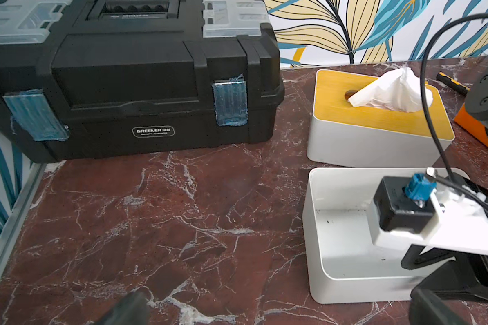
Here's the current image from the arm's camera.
<question>Suppose the robot wants the toolbox at (96,75) to leave its view as fast as possible. Should it rotate the camera left or right?
[a] right
[b] left</question>
<answer>[a]</answer>
<question>Hit the toolbox at (96,75) from its left side, as seen in the image: would it move toward the picture's middle?
[a] no
[b] yes</question>
<answer>[b]</answer>
